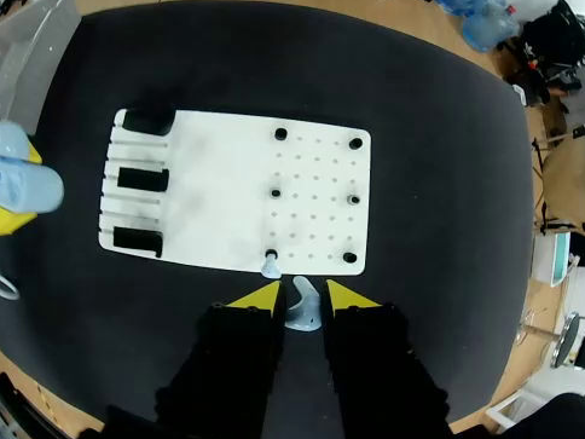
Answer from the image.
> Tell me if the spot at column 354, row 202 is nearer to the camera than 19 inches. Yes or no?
yes
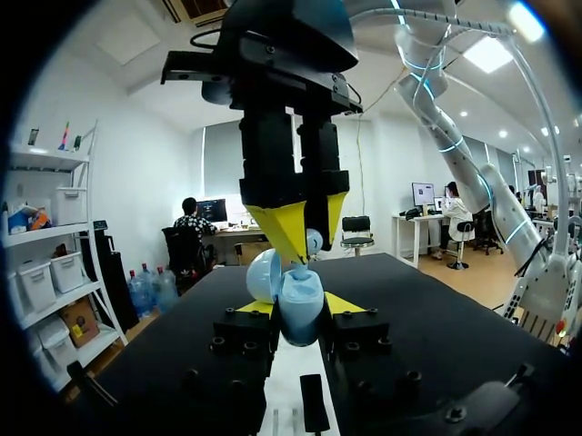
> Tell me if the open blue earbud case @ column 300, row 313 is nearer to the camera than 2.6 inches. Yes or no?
no
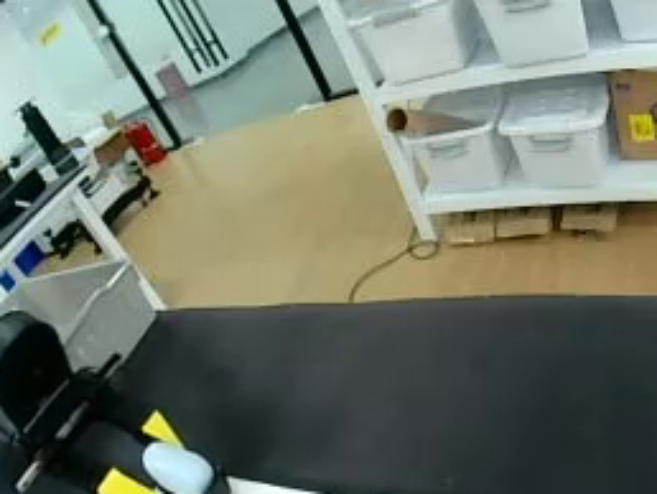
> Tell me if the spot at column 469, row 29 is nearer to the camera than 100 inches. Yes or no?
yes
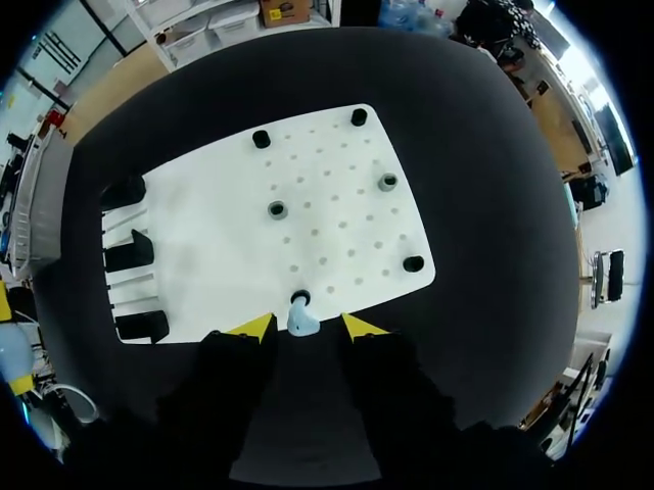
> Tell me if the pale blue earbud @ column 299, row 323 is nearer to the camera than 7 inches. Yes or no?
yes
